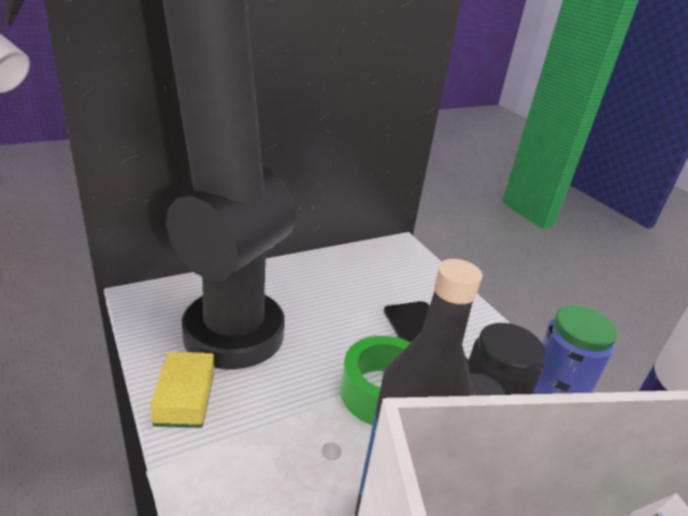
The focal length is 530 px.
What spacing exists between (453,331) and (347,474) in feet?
0.89

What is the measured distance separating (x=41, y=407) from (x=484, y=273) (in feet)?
5.73

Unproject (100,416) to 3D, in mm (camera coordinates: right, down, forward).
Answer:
(-694, 452, 1518)

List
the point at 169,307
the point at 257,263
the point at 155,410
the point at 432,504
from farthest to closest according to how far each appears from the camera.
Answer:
1. the point at 169,307
2. the point at 257,263
3. the point at 155,410
4. the point at 432,504

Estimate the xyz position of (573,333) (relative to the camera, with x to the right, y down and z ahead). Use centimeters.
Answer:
(27.0, 8.9, 62.7)

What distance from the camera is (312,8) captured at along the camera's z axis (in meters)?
0.71

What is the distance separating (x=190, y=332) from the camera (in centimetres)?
67.7

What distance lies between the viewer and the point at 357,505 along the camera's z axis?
0.52 m

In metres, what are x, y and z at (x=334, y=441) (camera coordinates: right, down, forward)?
(-0.010, 0.207, 0.602)

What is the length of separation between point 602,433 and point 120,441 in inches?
53.98

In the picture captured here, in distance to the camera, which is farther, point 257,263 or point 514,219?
point 514,219

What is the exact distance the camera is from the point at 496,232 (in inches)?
106.08

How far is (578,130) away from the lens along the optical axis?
2.49 m

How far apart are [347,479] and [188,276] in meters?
0.42

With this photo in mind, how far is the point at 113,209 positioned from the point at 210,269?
0.22 meters

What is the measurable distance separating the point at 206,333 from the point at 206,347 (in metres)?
0.02

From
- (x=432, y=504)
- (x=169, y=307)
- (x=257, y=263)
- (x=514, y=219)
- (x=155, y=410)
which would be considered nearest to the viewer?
(x=432, y=504)

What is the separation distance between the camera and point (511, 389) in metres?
0.60

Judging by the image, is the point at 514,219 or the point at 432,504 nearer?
the point at 432,504

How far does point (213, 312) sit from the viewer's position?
66.6 cm

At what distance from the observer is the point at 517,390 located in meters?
0.60

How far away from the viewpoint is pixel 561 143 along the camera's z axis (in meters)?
2.58
